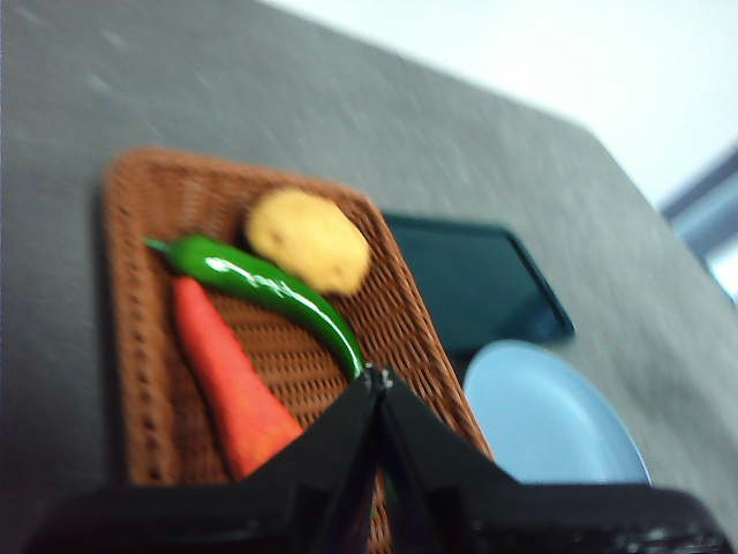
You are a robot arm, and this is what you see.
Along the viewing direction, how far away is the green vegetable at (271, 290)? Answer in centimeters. The camera is 33.8 cm from the green vegetable at (271, 290).
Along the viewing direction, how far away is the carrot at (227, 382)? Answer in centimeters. The camera is 28.0 cm from the carrot at (227, 382).
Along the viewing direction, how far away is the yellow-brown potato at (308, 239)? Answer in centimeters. The camera is 34.1 cm from the yellow-brown potato at (308, 239).
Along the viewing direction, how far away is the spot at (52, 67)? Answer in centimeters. The camera is 41.0 cm from the spot at (52, 67).
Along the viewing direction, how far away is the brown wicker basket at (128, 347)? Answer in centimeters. The camera is 23.9 cm from the brown wicker basket at (128, 347).
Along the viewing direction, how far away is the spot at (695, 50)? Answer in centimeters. The camera is 103.6 cm from the spot at (695, 50).
